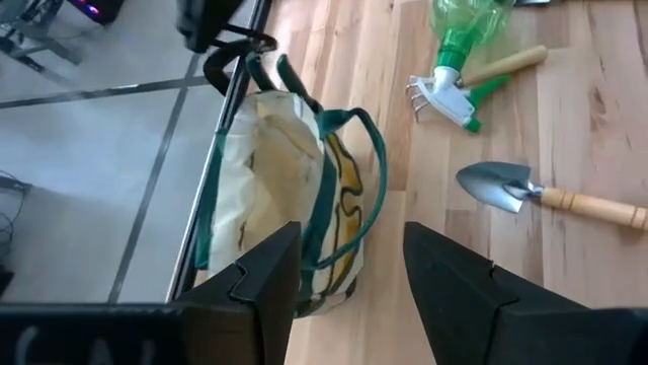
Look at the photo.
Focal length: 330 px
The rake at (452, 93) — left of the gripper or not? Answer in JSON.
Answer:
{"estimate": false}
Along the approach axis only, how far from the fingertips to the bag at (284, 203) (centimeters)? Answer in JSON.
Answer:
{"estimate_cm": 25.8}
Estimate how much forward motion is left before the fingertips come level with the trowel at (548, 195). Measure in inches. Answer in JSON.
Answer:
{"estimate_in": 7.5}
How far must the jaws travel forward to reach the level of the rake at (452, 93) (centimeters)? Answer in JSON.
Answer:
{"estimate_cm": 27.5}
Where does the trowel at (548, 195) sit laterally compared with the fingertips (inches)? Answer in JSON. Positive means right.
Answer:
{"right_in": 7.8}
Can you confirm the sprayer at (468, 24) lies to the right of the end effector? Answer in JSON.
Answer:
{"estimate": true}
